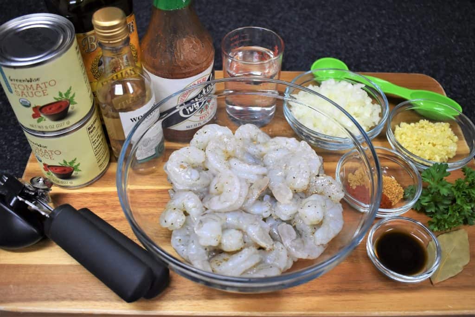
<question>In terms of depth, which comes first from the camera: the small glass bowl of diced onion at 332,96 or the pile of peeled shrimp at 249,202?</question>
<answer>The pile of peeled shrimp</answer>
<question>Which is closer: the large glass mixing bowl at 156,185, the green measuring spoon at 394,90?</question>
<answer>The large glass mixing bowl</answer>
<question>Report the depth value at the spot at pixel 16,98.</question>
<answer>~51.7 centimetres</answer>
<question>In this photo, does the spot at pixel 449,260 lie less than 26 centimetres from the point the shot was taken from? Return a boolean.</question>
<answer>False</answer>
